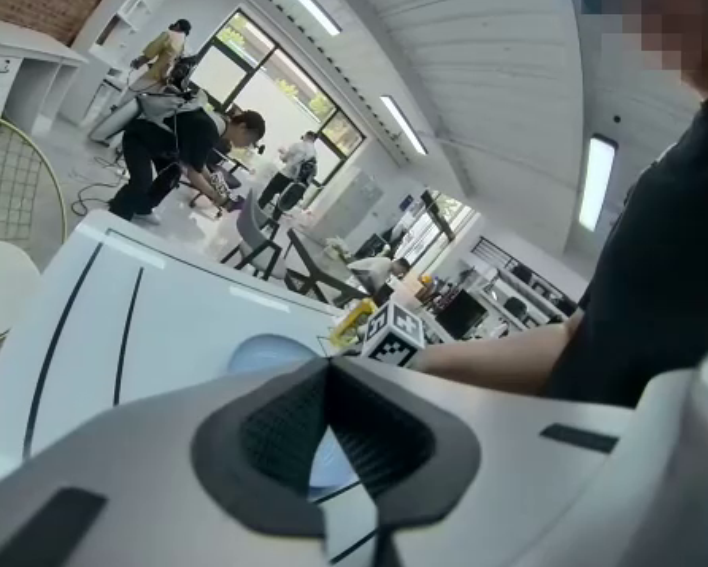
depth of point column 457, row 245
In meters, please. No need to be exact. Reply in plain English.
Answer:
About 4.7 meters from the camera.
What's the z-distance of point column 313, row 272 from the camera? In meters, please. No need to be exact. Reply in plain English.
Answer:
1.5 meters from the camera.
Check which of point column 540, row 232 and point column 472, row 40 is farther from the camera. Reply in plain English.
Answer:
Point column 540, row 232 is the more distant one.
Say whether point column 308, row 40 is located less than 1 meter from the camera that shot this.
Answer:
No
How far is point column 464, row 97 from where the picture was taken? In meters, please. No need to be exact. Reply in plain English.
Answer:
Somewhere near 2.1 meters.
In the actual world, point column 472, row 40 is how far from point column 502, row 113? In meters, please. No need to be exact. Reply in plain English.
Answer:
Roughly 0.8 meters in a straight line.
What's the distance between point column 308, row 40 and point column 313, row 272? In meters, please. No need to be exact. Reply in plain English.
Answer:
I'd say 3.9 meters.
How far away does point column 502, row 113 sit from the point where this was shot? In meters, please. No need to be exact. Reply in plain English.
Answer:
Looks like 1.9 meters.
